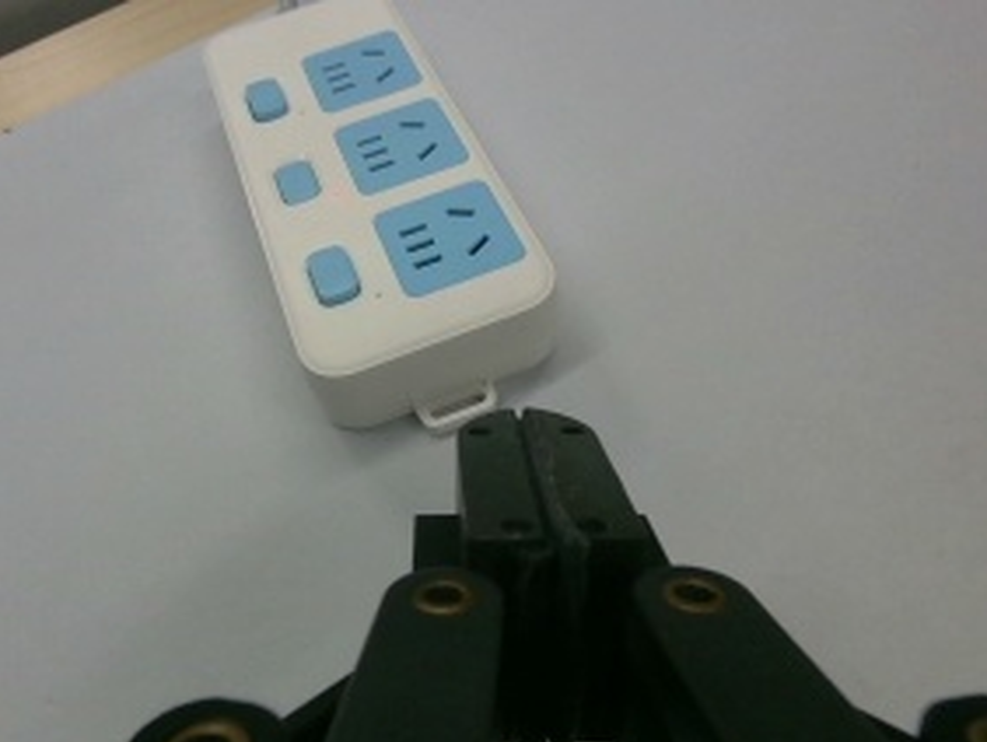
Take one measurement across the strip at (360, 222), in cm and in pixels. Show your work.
Real size: about 7.1 cm
Endpoints: (263, 255), (499, 176)
Size in pixels = sqrt((499 - 263)^2 + (255 - 176)^2) = 249 px
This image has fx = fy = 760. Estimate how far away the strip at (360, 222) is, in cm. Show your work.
Distance = focal length * real size / size in pixels = 760 * 7.1 / 249 = 21.7 cm
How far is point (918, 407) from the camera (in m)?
0.200
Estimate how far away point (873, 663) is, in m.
0.168
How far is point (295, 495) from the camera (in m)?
0.205
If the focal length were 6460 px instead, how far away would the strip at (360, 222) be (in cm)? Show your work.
Distance = focal length * real size / size in pixels = 6460 * 7.1 / 249 = 184.2 cm
